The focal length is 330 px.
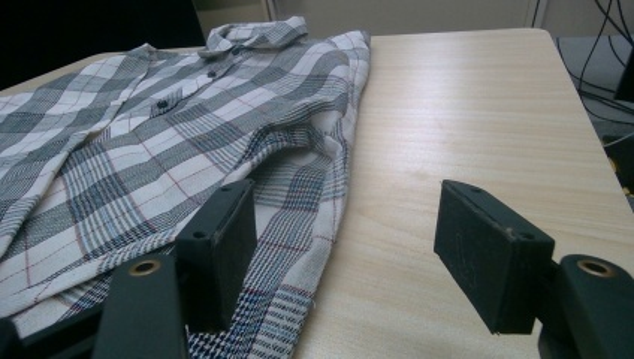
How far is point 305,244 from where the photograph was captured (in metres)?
0.167

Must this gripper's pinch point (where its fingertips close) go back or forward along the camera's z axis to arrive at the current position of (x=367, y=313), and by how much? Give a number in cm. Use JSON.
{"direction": "forward", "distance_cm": 2.2}

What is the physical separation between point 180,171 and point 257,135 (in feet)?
0.224

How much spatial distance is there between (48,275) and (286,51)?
353mm

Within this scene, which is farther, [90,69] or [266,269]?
[90,69]

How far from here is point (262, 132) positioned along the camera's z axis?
8.10 inches

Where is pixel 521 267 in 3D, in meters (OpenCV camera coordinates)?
(0.042, 0.018, 0.067)

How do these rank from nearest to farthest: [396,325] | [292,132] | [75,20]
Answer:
[396,325] → [292,132] → [75,20]

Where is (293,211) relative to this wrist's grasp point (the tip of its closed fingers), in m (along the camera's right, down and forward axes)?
(-0.022, 0.012, 0.077)

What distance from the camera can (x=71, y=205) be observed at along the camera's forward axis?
0.223 metres

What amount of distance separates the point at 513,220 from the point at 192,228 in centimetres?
7.3

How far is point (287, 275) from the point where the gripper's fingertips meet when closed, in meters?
0.050

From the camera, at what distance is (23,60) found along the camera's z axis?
3.904ft

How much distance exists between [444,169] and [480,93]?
113 millimetres

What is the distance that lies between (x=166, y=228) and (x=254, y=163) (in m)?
0.064

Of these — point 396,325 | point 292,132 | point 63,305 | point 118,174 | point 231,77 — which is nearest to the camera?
point 396,325

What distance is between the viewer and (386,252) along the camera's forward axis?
0.516 feet

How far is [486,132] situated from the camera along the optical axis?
224 millimetres

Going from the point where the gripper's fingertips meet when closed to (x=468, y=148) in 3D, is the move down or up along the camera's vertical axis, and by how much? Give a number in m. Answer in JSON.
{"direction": "up", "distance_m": 0.027}

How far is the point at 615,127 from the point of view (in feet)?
4.240

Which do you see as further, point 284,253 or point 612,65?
point 612,65

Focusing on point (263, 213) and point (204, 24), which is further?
point (204, 24)

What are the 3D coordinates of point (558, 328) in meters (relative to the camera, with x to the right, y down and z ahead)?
(0.046, 0.028, 0.061)

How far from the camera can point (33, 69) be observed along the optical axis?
122.5 centimetres

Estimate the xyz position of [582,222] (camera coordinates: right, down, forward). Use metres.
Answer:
(0.127, 0.020, 0.154)

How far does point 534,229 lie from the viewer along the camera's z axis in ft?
0.225

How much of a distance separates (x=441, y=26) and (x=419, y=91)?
1.363 m
